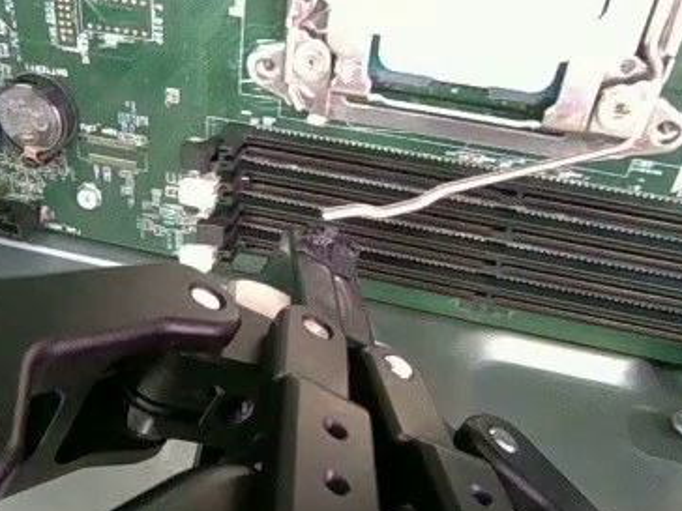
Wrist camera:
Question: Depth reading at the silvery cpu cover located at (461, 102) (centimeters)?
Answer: 17.8

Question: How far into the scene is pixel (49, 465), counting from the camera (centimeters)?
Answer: 9.4

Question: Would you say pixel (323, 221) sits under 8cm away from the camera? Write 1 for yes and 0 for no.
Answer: 0

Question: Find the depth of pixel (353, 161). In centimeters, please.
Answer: 19.5

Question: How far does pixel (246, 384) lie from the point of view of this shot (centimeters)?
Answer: 11.1

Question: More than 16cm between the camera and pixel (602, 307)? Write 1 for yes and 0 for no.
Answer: 1

